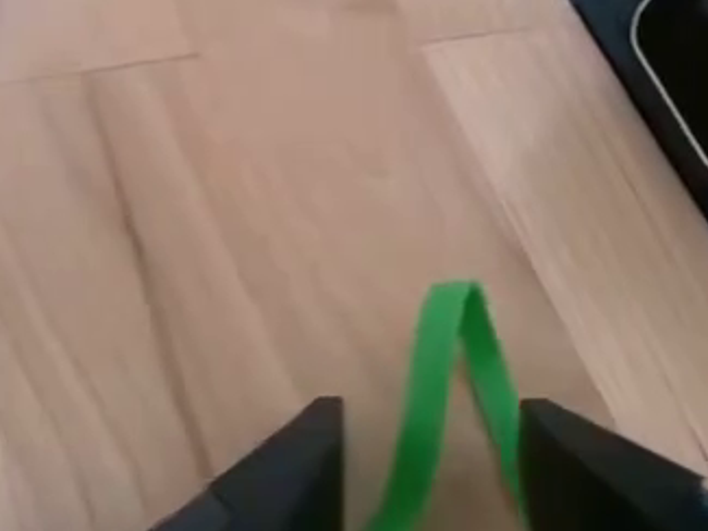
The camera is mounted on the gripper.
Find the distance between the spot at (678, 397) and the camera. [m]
About 0.125 m from the camera.
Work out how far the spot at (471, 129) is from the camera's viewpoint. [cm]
That's 14.5 cm.
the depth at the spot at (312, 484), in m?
Its depth is about 0.075 m.
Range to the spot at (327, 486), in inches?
Estimated at 3.3 in.
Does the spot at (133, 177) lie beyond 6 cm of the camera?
yep
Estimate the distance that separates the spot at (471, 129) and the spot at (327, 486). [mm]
86 mm
